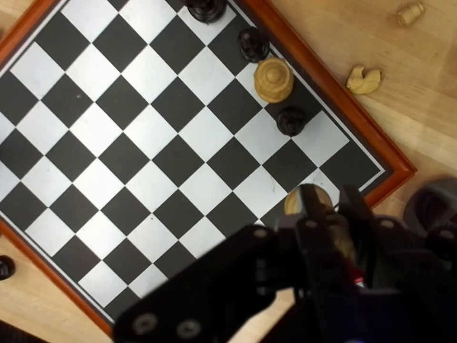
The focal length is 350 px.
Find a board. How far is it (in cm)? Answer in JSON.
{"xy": [150, 129], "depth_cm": 34.7}
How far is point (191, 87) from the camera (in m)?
0.337
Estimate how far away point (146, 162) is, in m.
0.354
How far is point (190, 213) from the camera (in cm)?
36.1
